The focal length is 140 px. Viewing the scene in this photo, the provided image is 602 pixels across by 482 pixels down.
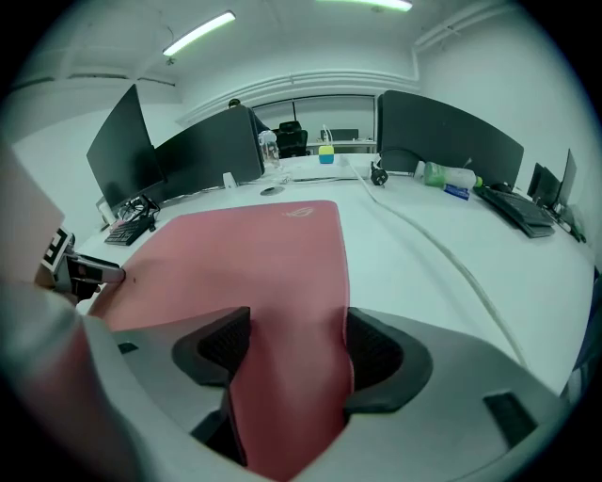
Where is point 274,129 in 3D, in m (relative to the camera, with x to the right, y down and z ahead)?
(-0.559, -2.470, 2.734)

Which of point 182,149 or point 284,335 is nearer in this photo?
point 284,335

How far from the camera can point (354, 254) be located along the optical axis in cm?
15.8

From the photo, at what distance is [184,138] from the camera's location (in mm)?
357

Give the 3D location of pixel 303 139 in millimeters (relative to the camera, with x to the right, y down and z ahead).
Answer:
(69, -1536, 1953)

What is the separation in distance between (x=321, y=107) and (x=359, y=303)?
363.7 cm

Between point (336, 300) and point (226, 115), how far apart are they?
527mm

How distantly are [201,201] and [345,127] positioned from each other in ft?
11.219

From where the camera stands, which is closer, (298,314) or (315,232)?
(298,314)

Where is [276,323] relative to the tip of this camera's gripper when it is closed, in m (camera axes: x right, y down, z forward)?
(-0.012, 0.018, 0.002)

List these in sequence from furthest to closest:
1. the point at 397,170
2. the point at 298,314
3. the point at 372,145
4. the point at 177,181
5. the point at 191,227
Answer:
the point at 372,145 → the point at 177,181 → the point at 397,170 → the point at 191,227 → the point at 298,314

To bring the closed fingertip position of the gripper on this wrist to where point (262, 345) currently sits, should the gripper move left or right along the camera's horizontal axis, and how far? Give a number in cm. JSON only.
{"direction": "left", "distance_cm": 2.1}

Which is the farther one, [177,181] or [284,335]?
[177,181]

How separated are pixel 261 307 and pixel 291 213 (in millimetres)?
166

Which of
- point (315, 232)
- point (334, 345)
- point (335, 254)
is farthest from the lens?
point (315, 232)

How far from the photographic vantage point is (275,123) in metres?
2.687

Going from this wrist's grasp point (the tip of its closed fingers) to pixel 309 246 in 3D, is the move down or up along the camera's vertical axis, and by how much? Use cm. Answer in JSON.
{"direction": "up", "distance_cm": 4.3}

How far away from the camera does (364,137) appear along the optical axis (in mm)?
2613

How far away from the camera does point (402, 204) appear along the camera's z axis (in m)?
0.235

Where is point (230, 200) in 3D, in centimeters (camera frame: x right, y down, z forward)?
(-18.2, -10.1, 35.3)

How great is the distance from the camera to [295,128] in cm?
182.2

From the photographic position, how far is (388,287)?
0.118 meters

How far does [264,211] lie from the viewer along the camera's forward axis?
26.3 cm

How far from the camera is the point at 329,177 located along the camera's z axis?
0.369 meters

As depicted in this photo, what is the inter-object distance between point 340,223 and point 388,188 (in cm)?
20.4

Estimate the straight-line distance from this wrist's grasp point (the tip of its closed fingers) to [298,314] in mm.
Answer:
15

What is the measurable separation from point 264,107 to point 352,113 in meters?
1.915
